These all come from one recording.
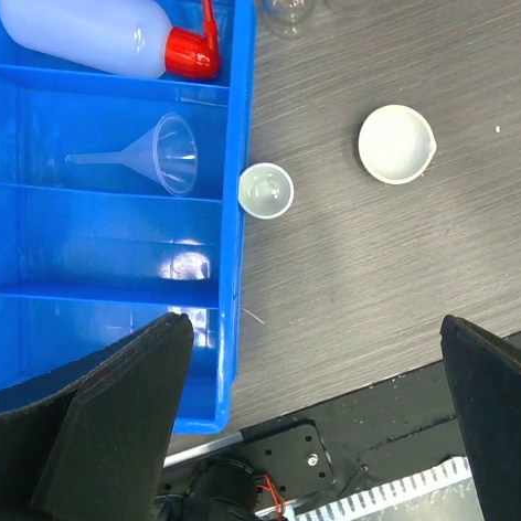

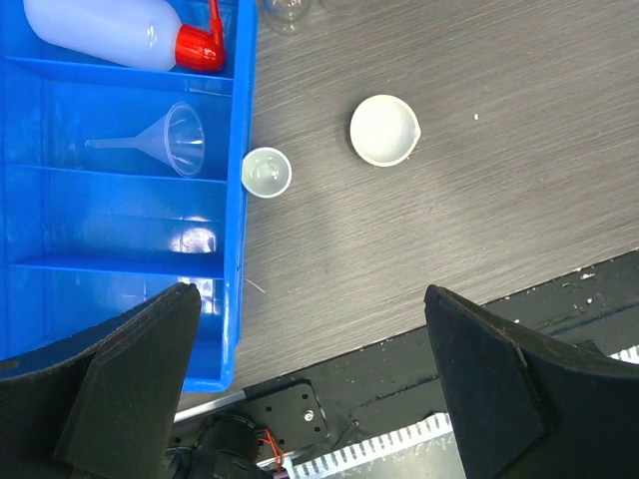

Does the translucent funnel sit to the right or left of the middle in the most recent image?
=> Left
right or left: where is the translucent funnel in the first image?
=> Left
